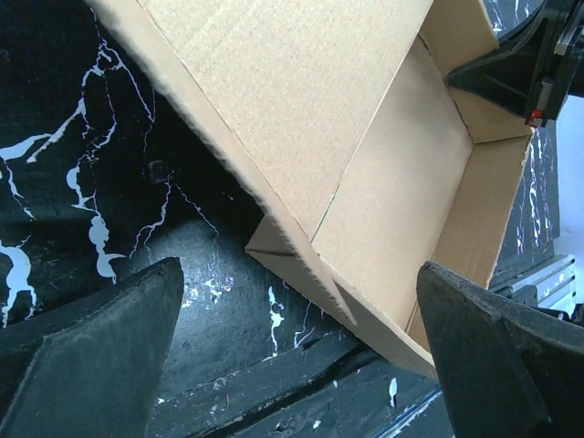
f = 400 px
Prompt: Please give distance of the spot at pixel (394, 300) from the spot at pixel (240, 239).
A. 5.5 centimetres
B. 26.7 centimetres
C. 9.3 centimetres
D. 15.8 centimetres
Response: D

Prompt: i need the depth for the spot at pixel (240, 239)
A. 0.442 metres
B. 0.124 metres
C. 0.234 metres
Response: C

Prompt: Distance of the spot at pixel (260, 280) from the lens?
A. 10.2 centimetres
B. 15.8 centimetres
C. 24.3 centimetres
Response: C

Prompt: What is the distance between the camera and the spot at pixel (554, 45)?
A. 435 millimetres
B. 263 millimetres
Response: B

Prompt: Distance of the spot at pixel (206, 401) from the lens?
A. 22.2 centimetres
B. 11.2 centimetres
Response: A

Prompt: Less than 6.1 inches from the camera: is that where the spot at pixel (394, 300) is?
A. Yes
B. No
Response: B

